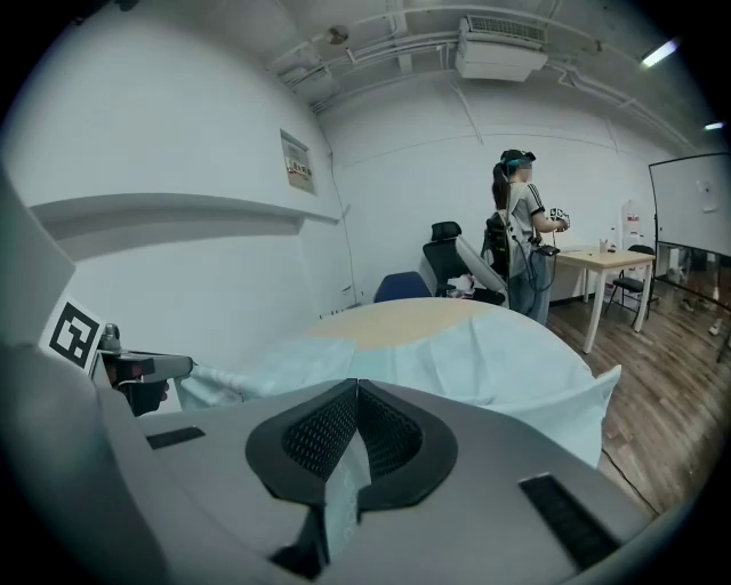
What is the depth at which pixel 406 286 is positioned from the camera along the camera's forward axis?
48.13 inches

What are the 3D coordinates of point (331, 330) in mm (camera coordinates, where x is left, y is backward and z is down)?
(134, -710, 159)

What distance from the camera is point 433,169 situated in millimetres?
1510

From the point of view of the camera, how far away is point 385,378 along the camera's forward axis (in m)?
0.375

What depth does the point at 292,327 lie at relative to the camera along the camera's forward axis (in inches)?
47.09

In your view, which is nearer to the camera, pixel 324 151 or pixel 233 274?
pixel 233 274

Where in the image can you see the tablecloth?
(343,487)

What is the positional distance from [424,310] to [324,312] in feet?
3.495

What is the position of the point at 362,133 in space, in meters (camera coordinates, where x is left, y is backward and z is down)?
(0.014, -1.550, -1.811)

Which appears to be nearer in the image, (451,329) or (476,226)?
(451,329)

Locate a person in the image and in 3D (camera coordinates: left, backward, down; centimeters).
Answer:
(519, 229), at (-89.4, -76.7, -36.9)

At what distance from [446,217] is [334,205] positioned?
1.192 meters

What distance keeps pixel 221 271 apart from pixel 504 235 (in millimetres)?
1574

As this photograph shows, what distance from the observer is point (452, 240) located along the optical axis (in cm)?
161.4

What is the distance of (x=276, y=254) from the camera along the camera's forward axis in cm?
113.1

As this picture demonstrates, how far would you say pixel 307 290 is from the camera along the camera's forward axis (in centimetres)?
142.1

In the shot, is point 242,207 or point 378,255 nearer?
point 242,207

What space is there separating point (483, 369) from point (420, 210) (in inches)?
68.61

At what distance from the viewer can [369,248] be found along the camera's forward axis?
1.946 m
